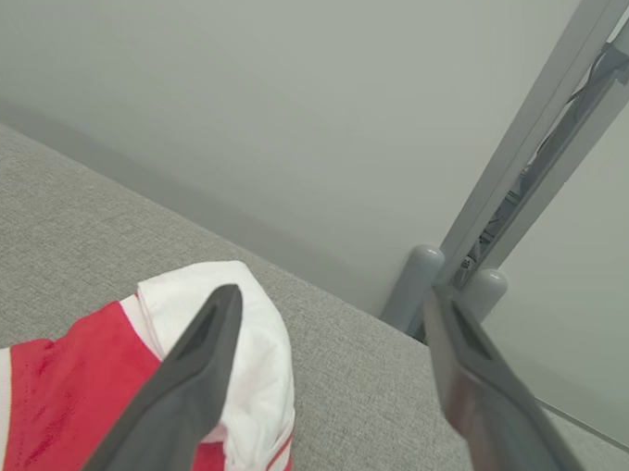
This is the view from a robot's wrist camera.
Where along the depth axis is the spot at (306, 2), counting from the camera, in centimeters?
About 40.1 cm.

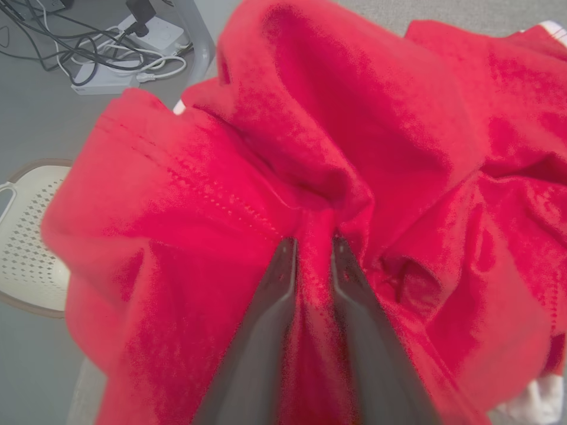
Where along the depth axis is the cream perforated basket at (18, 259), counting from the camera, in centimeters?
About 55.4 cm.

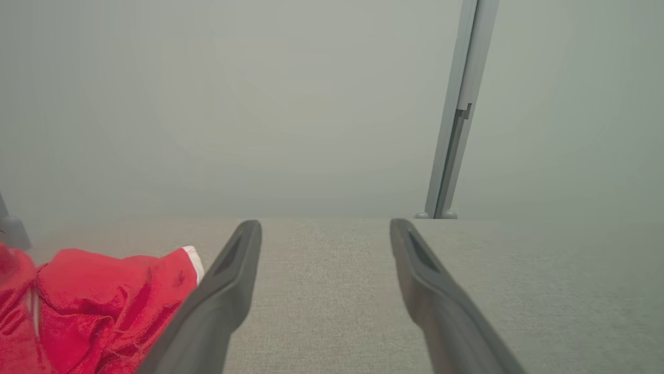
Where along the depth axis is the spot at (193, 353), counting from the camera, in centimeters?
About 6.0 cm.

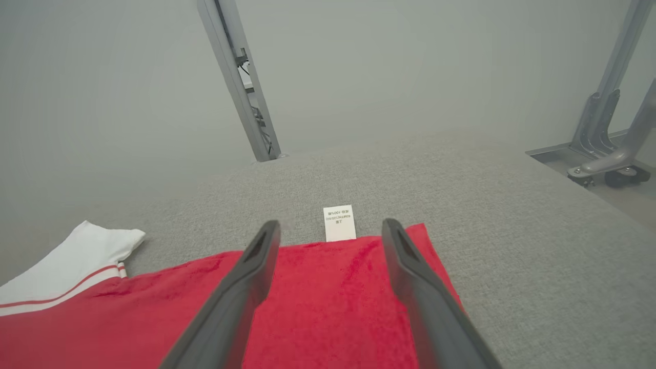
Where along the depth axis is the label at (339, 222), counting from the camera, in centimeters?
About 20.6 cm.

